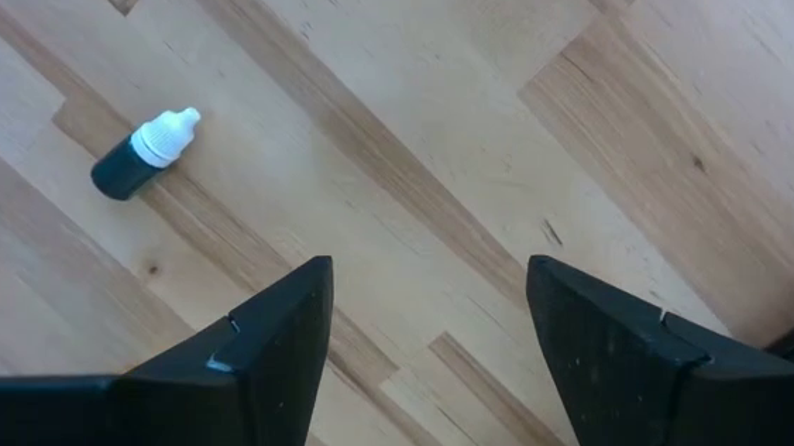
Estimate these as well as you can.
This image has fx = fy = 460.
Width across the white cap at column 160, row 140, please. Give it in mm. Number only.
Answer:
15
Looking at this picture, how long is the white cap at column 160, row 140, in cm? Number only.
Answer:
2.7
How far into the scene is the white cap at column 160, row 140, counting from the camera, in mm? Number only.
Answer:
174
